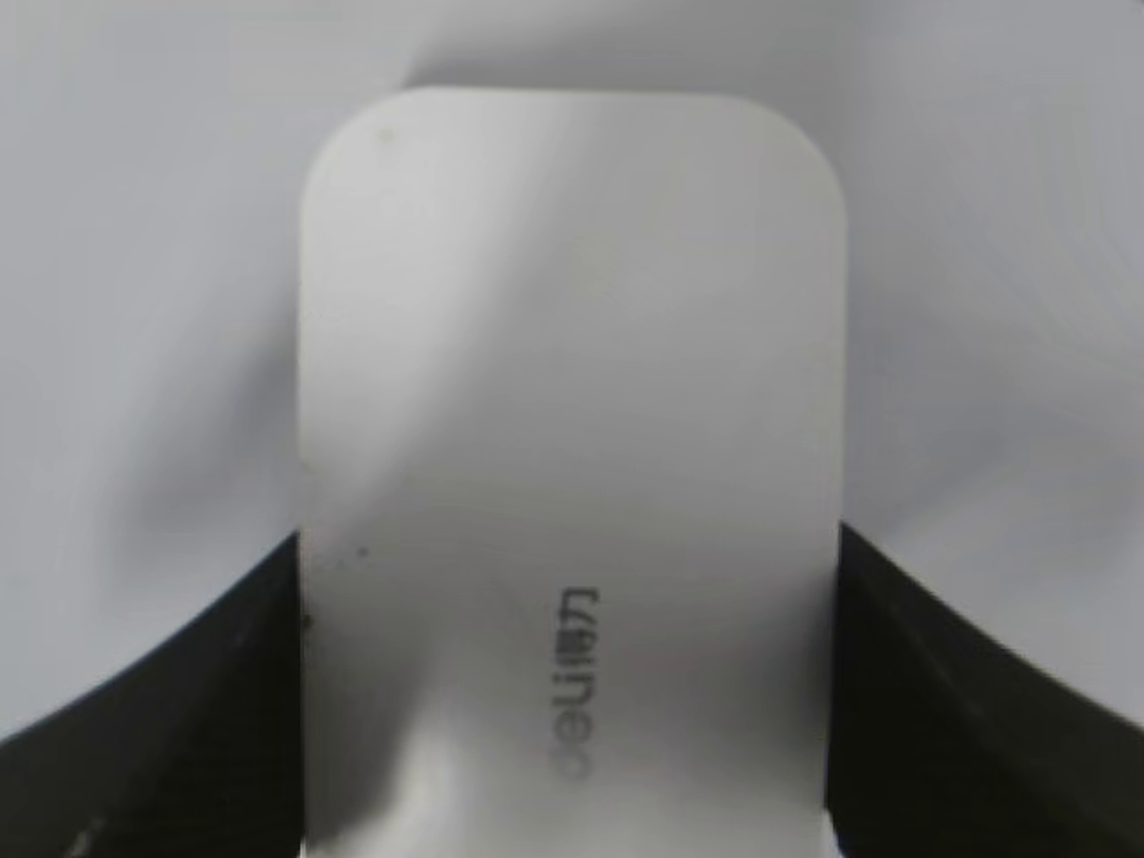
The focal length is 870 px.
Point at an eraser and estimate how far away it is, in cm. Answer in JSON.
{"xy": [572, 358], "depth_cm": 9.5}
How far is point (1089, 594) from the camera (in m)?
0.139
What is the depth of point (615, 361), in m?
0.096
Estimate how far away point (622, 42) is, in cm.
12.5
